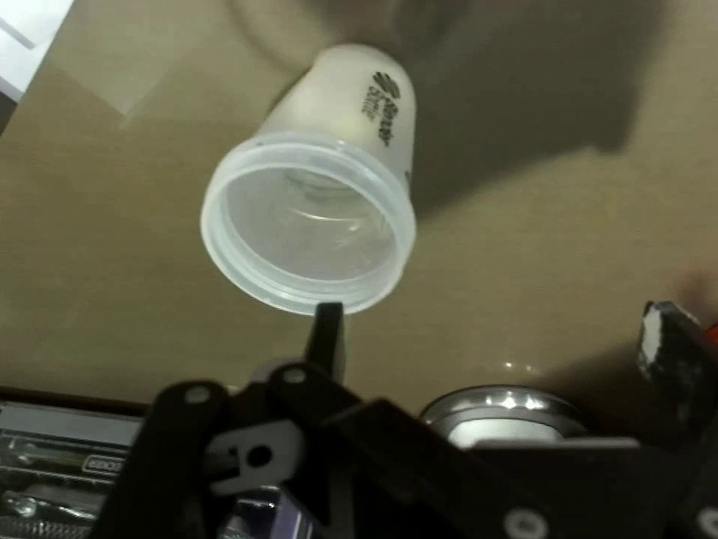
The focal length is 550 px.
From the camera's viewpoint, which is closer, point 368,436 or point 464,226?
point 368,436

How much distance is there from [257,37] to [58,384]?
499 mm

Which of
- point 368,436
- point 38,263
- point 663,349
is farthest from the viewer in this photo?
point 38,263

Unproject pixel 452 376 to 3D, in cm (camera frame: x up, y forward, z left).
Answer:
(-9.9, 50.4, -8.7)

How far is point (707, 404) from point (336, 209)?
0.626ft

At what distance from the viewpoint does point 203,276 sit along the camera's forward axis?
465 mm

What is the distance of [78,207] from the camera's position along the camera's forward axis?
433 mm

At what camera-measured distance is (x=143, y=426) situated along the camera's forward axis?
0.102 m

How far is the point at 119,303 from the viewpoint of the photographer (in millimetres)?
511

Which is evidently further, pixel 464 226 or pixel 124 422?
pixel 124 422

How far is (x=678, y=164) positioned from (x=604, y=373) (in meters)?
0.214

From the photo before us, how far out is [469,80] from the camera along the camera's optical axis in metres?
0.307

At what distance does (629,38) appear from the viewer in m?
0.275

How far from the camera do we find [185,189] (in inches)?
15.80

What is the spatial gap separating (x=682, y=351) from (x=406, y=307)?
31.9cm

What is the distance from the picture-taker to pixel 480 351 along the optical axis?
1.552 feet

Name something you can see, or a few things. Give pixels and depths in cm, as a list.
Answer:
- bottle [308, 224]: 27.8 cm

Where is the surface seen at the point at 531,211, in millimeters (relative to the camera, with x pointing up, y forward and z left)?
(39, 361, -116)
